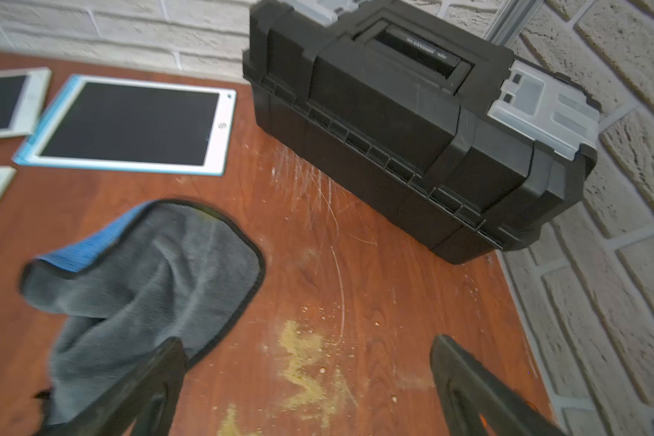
In the pointing direction, the distance still to close between the jaws and the blue cloth @ 78,255 is 6 inches.
The black toolbox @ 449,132 lies roughly 9 inches from the fingertips.
Relative to my fingers, the blue cloth @ 78,255 is on my left.
